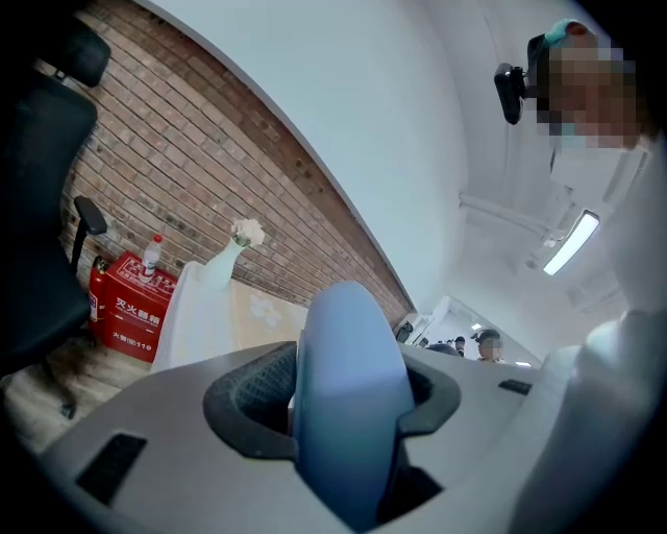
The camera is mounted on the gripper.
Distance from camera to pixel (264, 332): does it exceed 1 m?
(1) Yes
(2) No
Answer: 2
